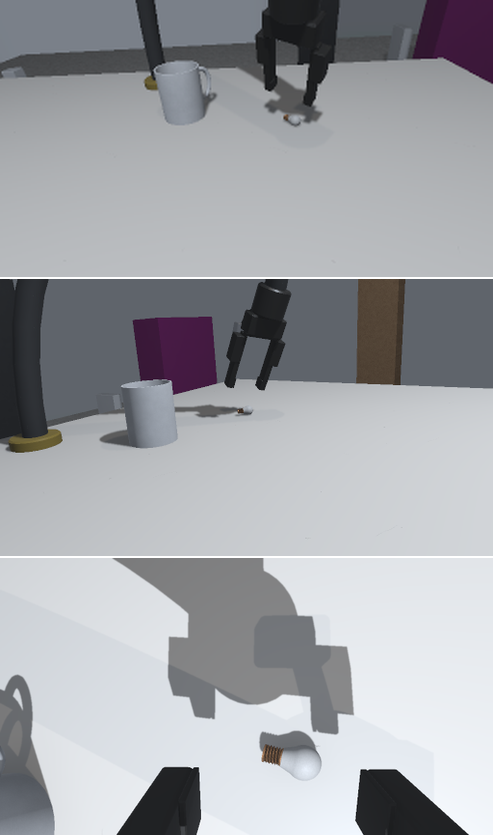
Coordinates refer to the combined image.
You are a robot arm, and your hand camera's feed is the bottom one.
What's the distance to the surface at (130, 659) from the camera position?
8.4 inches.
How much distance separates the camera from the bulb near (294, 761)?
6.1 inches.
For the log: distance between the bulb near (294, 761) and the surface at (264, 673)?
2.6 inches.
Please tell me the depth of the surface at (264, 673) as seen from the camera.
7.4 inches.
Checking: how far is the surface at (93, 572) from my camera right now?
9.3 inches.
Which has more distance from the camera: the surface at (115, 722) or the surface at (338, 768)?
The surface at (115, 722).
From this vantage point, how far off is the surface at (74, 723)?
8.5 inches.
